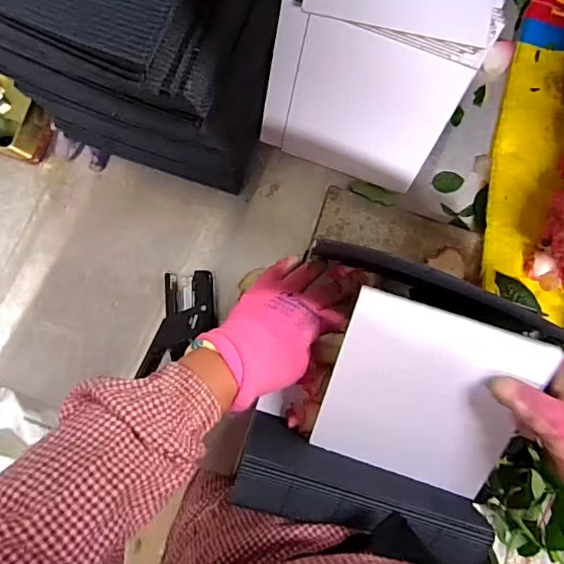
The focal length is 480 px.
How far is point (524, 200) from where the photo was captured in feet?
1.781

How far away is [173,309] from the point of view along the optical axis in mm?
538

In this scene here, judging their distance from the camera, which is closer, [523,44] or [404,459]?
[404,459]

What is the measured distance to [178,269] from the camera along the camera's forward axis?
1.830 feet

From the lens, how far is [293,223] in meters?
0.568

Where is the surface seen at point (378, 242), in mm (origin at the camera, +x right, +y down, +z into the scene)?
(113, -47, 538)

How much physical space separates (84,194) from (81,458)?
353mm

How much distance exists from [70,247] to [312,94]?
0.329 m

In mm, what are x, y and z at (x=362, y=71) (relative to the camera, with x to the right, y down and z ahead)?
(79, -206, 444)

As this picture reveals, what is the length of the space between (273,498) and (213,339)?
5.22 inches

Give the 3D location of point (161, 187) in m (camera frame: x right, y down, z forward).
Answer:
(-0.139, -0.113, 0.564)

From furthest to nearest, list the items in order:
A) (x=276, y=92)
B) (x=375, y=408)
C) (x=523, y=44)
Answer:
(x=523, y=44), (x=276, y=92), (x=375, y=408)

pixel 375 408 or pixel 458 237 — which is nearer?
pixel 375 408

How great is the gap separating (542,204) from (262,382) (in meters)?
0.402

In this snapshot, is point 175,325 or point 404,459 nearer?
point 404,459

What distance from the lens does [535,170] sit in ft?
1.816

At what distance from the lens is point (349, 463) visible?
44.4 cm

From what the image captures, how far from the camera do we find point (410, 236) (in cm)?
53.9

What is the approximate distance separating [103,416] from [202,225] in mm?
272

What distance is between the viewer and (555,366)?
358mm

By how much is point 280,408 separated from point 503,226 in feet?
1.057

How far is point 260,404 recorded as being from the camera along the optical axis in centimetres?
52.4

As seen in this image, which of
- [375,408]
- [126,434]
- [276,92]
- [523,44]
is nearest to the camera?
[126,434]
